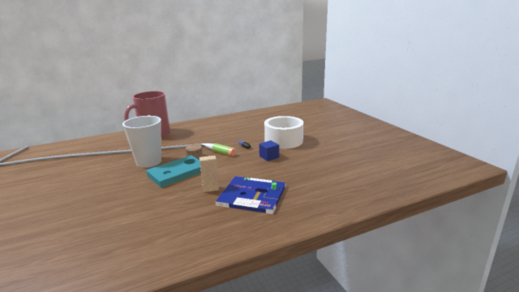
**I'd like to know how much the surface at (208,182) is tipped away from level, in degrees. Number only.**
90

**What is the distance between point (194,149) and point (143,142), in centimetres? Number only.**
10.6

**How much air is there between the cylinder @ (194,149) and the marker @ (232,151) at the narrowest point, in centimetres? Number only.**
2.4

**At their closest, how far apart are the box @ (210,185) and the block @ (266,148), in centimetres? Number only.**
13.8

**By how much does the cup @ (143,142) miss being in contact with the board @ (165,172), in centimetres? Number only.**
3.2

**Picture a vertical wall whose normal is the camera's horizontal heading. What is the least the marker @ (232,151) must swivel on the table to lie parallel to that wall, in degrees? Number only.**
35

